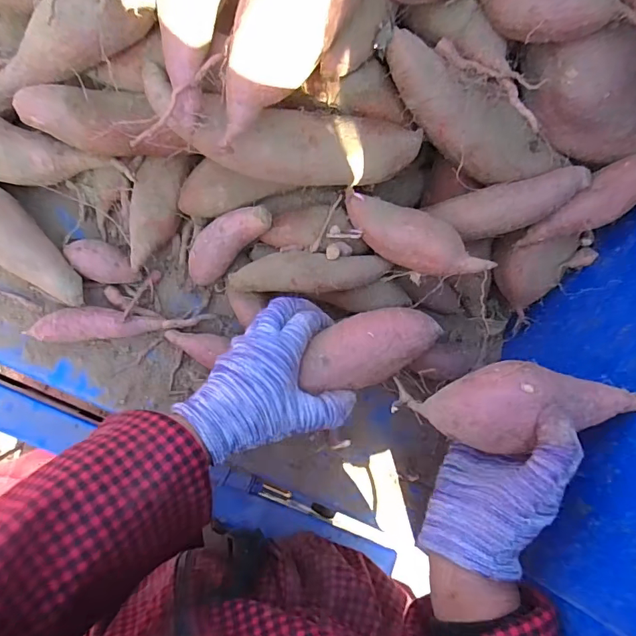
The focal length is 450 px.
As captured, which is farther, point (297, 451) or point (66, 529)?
point (297, 451)

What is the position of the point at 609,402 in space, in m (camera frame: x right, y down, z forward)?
(0.197, 0.057, 0.306)

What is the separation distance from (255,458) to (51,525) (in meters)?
0.23

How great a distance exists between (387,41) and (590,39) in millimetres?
147

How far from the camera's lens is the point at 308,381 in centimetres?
35.1

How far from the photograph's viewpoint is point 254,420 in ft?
1.04

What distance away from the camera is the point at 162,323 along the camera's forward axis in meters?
0.43

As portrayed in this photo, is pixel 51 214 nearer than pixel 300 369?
No

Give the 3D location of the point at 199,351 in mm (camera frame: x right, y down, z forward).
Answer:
(-112, 32, 424)

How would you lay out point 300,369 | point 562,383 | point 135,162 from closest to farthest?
point 562,383 → point 300,369 → point 135,162

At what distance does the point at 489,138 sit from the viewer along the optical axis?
1.235 feet

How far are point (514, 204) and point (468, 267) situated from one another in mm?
68

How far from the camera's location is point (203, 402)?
12.53 inches

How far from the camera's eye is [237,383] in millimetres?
325

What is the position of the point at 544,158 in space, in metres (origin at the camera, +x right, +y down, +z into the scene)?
(0.197, -0.139, 0.398)

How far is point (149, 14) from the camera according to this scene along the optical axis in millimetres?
327

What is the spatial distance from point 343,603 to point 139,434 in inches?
8.66

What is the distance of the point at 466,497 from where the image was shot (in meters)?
0.30

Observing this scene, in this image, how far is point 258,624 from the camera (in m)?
0.28

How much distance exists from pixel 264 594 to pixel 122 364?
246 mm

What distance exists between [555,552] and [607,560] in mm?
37

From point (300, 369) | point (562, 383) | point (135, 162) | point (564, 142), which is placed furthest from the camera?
point (135, 162)

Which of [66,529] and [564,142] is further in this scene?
[564,142]
